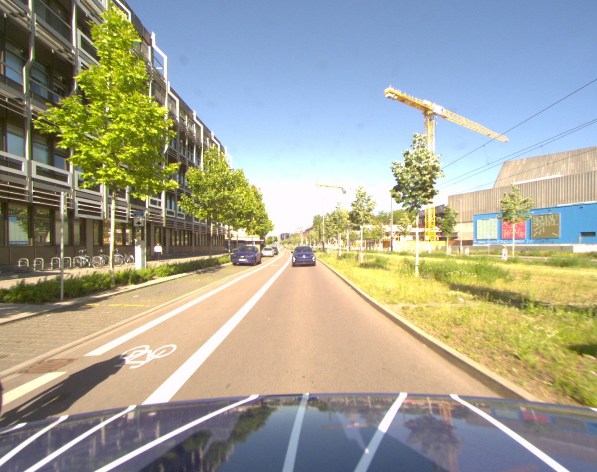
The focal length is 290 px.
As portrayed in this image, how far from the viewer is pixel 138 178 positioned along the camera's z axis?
36.2ft

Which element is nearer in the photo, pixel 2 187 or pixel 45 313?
pixel 45 313

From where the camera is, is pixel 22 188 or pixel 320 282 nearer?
pixel 320 282

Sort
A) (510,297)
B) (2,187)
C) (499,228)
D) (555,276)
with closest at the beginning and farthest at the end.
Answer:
(510,297) → (555,276) → (2,187) → (499,228)

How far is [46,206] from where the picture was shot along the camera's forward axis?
15072 mm

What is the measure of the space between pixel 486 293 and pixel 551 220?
193 feet

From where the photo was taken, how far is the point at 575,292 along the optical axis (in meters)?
8.20

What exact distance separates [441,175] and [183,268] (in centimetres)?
1374

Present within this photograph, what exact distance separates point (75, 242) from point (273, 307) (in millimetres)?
16932

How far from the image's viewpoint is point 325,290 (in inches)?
420

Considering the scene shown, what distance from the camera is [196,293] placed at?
10.6 metres

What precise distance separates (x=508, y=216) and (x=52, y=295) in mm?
28097

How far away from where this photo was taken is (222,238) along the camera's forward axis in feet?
183

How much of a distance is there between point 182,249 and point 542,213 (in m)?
62.5

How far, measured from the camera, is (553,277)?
39.3 ft

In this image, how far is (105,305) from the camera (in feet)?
27.9

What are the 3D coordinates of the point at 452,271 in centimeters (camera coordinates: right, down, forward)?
(585, 135, 1069)

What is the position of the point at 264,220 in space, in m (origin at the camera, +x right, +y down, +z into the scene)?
(-4.85, -2.12, 41.61)

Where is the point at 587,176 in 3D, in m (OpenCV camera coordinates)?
(62.93, -12.83, 61.61)

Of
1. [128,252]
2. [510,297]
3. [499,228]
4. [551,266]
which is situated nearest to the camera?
[510,297]

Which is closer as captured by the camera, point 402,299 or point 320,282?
point 402,299

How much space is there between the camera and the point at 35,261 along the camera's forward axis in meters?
14.9

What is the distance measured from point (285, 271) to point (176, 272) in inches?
260
